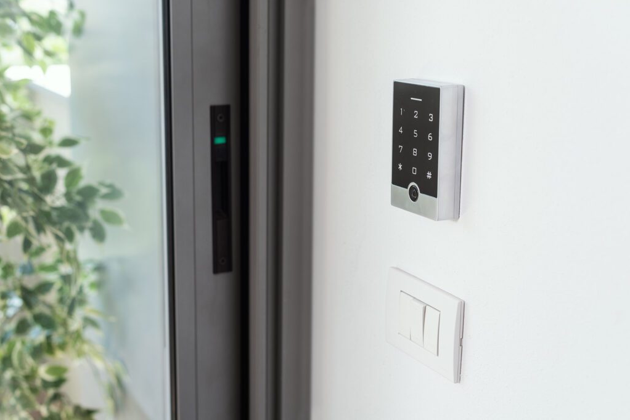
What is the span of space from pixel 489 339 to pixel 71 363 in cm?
66

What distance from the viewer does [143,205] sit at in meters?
0.99

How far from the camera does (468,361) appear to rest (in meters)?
0.67

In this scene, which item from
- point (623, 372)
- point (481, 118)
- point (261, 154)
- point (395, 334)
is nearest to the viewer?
point (623, 372)

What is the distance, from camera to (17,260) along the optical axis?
926 millimetres

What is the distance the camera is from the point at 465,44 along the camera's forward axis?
2.06 ft

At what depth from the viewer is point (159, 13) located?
0.92 m

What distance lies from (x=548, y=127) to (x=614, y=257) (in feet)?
0.40

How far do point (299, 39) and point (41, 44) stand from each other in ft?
1.15

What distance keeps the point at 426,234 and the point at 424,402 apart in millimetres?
195

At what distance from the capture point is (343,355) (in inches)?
35.5

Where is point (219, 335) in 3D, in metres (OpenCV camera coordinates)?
(-0.15, 0.20, 1.03)

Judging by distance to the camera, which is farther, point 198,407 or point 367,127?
point 198,407

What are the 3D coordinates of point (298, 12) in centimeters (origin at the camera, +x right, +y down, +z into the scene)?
(-2, -27, 90)

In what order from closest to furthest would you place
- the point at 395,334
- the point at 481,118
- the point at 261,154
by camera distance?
the point at 481,118, the point at 395,334, the point at 261,154

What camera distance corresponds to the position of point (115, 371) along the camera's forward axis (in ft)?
3.36

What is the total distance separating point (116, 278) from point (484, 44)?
66 centimetres

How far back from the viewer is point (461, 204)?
66 centimetres

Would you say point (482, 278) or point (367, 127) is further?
point (367, 127)

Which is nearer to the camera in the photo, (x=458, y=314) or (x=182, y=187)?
(x=458, y=314)

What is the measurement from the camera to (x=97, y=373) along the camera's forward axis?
1018mm

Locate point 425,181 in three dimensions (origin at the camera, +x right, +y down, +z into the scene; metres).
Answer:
(0.11, -0.03, 0.67)

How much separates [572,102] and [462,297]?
0.23 m
